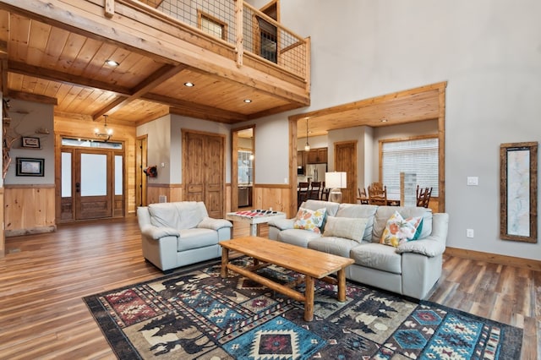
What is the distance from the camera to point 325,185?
6.20 meters

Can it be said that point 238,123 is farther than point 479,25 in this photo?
Yes

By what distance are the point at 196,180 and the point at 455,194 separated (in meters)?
5.52

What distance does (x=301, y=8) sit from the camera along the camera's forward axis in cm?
621

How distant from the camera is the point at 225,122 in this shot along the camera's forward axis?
7.52 meters

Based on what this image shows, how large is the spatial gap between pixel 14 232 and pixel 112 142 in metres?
3.33

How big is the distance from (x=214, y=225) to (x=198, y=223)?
1.40ft

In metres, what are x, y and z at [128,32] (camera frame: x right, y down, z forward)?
(-1.67, -1.74, 3.23)

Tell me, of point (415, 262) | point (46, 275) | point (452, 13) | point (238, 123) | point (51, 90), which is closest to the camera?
point (415, 262)

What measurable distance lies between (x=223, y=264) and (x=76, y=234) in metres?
4.24

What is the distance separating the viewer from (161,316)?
7.72 ft

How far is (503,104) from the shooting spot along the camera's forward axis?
3.69 m

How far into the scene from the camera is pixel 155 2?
6.64 m

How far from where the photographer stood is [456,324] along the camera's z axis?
2.22 metres

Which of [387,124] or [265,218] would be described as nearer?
[265,218]

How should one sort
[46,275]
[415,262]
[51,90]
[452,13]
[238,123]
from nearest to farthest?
[415,262], [46,275], [452,13], [51,90], [238,123]

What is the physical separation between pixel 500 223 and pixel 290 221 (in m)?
2.87

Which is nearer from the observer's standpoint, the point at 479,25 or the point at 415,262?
the point at 415,262

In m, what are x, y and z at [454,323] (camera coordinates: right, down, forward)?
(1.51, 1.18, 2.24)

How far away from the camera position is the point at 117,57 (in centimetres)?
375

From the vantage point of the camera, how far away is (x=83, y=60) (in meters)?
3.87

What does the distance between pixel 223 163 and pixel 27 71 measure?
433cm

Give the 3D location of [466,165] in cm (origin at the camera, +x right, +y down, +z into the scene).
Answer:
(286, -22, 399)
